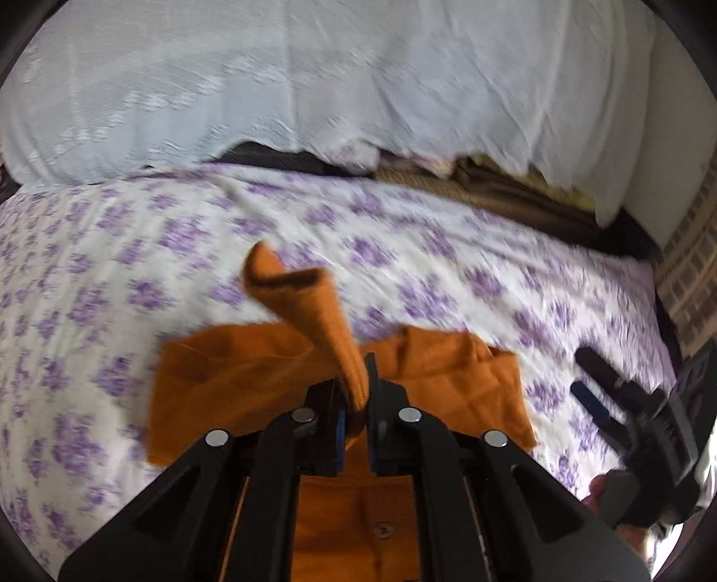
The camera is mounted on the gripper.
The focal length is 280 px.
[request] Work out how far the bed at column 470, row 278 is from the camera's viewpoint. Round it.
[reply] Approximately 33 cm.
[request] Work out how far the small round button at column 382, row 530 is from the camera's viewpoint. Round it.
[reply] Approximately 15 cm.
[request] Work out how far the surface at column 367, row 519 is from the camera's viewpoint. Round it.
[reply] Approximately 15 cm.
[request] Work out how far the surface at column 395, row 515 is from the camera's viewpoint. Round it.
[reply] Approximately 16 cm.
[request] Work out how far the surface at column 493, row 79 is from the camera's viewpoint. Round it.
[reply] Approximately 32 cm.
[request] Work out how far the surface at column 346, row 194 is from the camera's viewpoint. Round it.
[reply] Approximately 37 cm.
